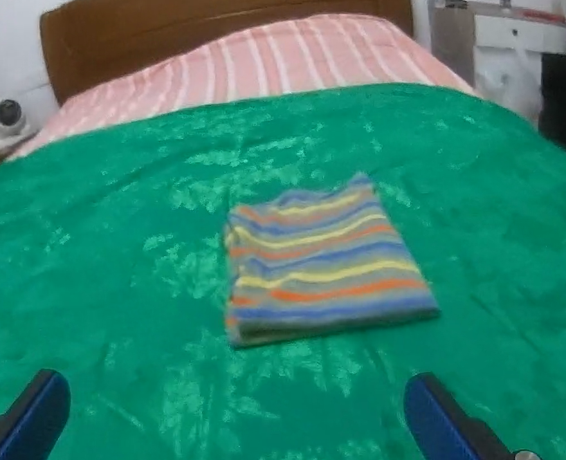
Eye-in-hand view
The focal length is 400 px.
> Can you tell how far the wooden headboard seen at (228, 8) is from the camera? In inches, please. A rough figure will do.
62 in
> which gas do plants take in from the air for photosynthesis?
Plants take in carbon dioxide.
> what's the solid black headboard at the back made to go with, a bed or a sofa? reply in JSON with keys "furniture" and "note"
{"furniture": "bed", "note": "the headboard is brown, not black"}
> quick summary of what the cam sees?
A folded striped cloth lies on a green-covered bed, with pink striped bedding and a brown headboard behind it and two gripper tips at the bottom edge.
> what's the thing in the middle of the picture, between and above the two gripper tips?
It's a folded multicolour striped cloth.
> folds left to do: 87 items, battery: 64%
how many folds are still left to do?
There are 87 items left to fold.
